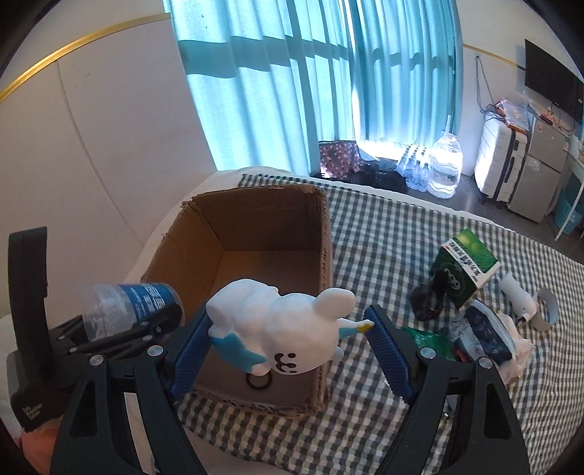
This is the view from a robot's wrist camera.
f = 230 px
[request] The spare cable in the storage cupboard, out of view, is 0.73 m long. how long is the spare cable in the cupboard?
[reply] 0.73 m
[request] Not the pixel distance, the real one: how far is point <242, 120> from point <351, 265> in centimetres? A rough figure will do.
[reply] Around 71 cm.
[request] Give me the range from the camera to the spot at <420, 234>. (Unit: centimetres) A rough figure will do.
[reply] Estimated at 38 cm.
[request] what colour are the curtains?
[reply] The curtains are light blue.
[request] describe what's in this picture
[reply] A gripper holds a white and teal package over an open brown box on a checkered table, with assorted items to the right and blue curtains behind.
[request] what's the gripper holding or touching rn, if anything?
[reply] A crumpled white and teal package
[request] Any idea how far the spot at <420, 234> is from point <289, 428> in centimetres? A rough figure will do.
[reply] Just about 39 cm.
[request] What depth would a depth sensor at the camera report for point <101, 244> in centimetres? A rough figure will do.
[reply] Roughly 39 cm.
